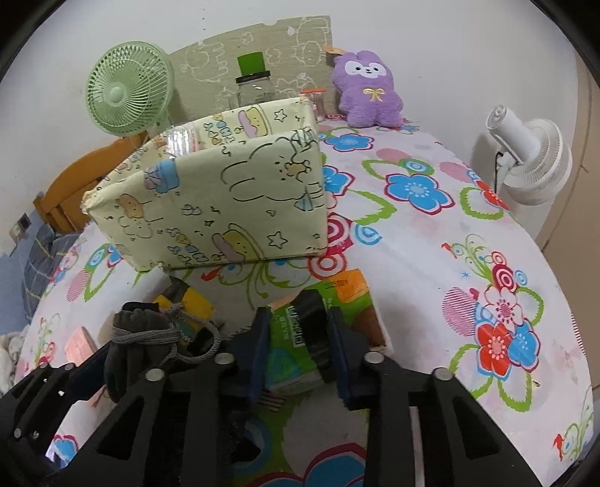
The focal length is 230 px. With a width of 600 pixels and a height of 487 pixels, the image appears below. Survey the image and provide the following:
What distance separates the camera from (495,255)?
0.145 m

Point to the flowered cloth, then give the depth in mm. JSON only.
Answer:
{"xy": [431, 262], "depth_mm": 155}

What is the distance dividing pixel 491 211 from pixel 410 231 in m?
0.120

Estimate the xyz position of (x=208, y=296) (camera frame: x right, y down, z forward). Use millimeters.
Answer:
(-68, 30, 165)

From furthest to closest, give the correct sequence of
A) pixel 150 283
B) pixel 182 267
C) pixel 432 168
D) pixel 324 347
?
pixel 432 168 > pixel 182 267 > pixel 150 283 > pixel 324 347

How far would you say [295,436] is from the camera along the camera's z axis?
9.3 centimetres

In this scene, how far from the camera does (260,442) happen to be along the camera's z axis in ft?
0.302

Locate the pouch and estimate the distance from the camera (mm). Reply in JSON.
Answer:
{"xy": [139, 337], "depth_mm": 87}

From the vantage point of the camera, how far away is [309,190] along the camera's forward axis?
13.0 centimetres

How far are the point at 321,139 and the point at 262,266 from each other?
0.287 meters

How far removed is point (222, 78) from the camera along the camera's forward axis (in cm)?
42.6

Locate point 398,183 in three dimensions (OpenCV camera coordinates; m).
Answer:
(0.112, -0.083, 0.233)

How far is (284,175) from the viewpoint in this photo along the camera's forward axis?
0.122 meters

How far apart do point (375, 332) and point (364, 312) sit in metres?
0.012

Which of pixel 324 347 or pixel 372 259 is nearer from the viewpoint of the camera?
pixel 324 347

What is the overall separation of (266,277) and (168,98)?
0.417 meters

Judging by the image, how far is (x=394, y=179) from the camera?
23.9 cm

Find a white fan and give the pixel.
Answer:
[532, 161]

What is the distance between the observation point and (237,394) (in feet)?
0.205

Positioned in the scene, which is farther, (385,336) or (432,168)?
(432,168)

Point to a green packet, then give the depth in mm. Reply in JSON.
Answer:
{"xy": [294, 345], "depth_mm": 103}

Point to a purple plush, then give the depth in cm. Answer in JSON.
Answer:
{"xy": [369, 90], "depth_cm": 34.8}
